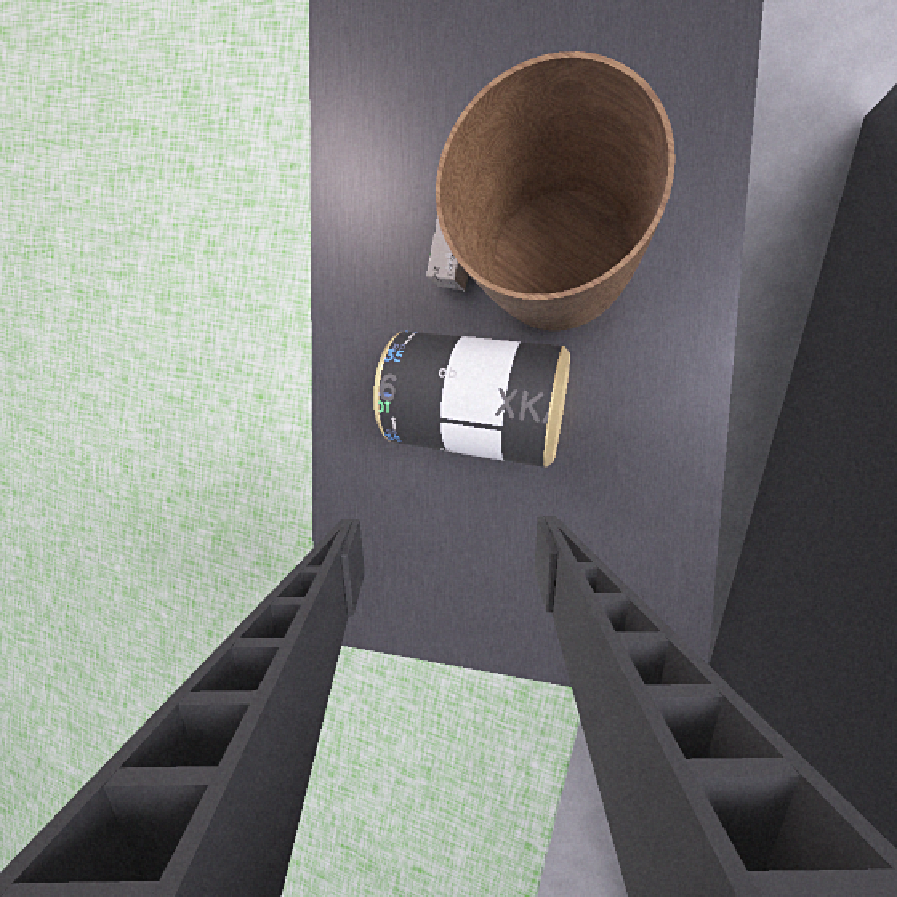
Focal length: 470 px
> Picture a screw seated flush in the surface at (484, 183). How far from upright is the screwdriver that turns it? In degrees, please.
89°
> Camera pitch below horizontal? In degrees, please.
73°
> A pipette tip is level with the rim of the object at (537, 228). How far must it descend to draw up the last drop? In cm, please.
12 centimetres
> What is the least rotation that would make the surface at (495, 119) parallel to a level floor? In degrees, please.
90°
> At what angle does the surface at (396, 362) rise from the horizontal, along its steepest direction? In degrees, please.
24°
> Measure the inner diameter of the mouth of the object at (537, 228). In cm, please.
10 centimetres
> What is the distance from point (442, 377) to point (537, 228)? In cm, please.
13 centimetres
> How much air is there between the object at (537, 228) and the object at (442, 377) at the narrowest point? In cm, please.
1 centimetre
